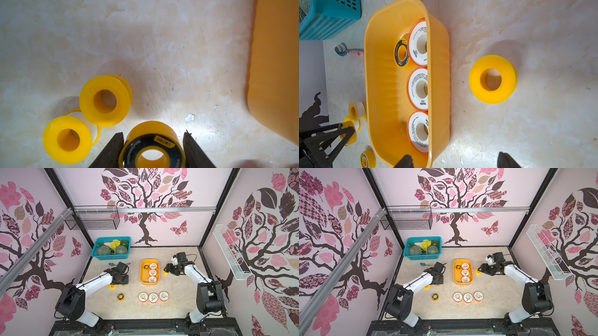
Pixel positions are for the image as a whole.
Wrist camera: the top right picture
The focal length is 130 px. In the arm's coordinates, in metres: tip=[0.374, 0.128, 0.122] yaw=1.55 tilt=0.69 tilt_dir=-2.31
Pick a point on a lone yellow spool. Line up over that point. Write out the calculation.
Lone yellow spool: at (493, 79)
Going straight down, the gripper lands at: (496, 124)
Offset right in the picture ~ -0.005 m
Offset up in the picture ~ 0.061 m
Picture right, in the arm's axes = (cos(yaw), sin(yaw)) = (cos(1.55), sin(1.55)) = (0.021, 1.000)
Picture up, in the arm's axes = (-sin(yaw), cos(yaw)) = (-1.000, 0.021)
Move = offset right * picture right + offset up * picture up = -0.005 * (0.021, 1.000) + 0.061 * (-1.000, 0.021) = (-0.061, -0.004) m
Goal = tip + move = (0.374, 0.128) + (-0.061, -0.004) = (0.313, 0.124) m
Distance to move = sqrt((-0.061)**2 + (-0.004)**2) = 0.061 m
Already lined up (within 0.02 m)? 0.061 >= 0.02, so no
